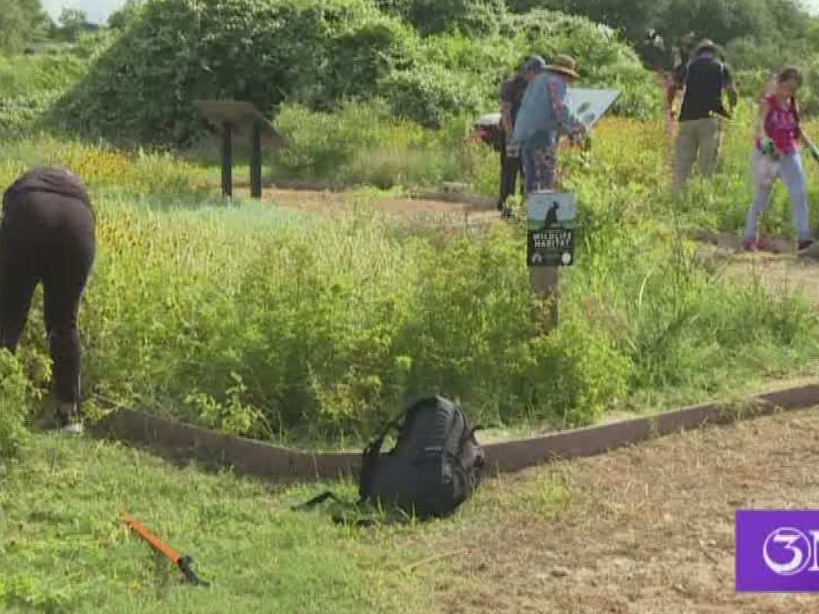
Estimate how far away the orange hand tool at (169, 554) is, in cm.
433.2
